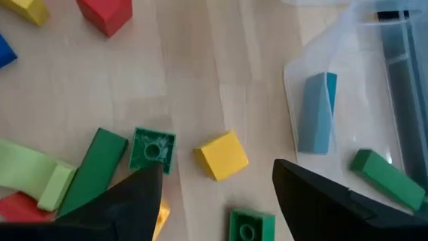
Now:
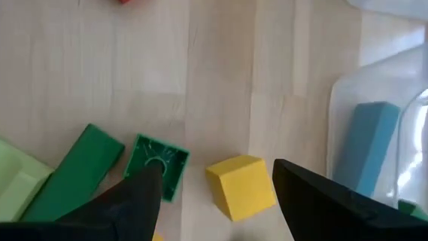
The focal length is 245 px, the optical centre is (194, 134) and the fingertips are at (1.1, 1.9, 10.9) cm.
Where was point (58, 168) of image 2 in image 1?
[81, 165]
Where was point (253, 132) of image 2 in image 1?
[226, 113]
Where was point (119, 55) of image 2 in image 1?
[112, 75]
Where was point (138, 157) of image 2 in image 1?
[138, 145]
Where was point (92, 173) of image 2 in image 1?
[107, 164]
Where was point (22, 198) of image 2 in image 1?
[58, 191]
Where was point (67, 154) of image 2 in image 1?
[86, 152]
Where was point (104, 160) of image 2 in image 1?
[113, 152]
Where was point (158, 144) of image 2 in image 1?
[151, 133]
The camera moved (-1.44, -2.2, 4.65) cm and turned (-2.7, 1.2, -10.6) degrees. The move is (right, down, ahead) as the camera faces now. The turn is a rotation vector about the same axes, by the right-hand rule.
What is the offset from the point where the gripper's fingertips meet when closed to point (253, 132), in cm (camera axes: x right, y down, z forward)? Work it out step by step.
Same point in image 1: (226, 113)
Lens distortion: small
Without the rotation = (226, 113) rotated by (2.7, -1.2, 10.6) degrees = (225, 107)
Disparity in x = 225 - 253 = -28 px
Pixels from centre = 225 - 194 = 31 px
Depth = (focal length * move right - pixels from centre * move ahead) / disparity = (245 * (-1.44) - 31 * 4.65) / (-28) = (-352.8 - 144.15) / (-28) = -496.95 / (-28) = 17.7 cm
Right of the camera = (x - centre x) * depth / focal length = (253 - 194) * 17.7 / 245 = 4.3 cm
Down from the camera = (y - centre y) * depth / focal length = (132 - 134) * 17.7 / 245 = -0.1 cm
From the fingertips = (right, down, depth) - fingertips = (4.3, -0.1, 17.7) - (1.1, 1.9, 10.9) = (3.2, -2.0, 6.8) cm
Is that point where the fingertips would close? no
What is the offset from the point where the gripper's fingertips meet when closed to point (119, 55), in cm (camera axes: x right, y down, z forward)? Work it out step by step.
Same point in image 1: (112, 75)
Lens distortion: small
Without the rotation = (112, 75) rotated by (2.7, -1.2, 10.6) degrees = (119, 47)
Disparity in y = 47 - 55 = -8 px, too small to triangulate
Depth by eye ~ 15.4 cm
Right of the camera = (x - centre x) * depth / focal length = (119 - 194) * 15.4 / 245 = -4.7 cm
Down from the camera = (y - centre y) * depth / focal length = (55 - 134) * 15.4 / 245 = -5.0 cm
From the fingertips = (right, down, depth) - fingertips = (-4.7, -5.0, 15.4) - (1.1, 1.9, 10.9) = (-5.8, -6.9, 4.5) cm
Is that point where the fingertips would close? no
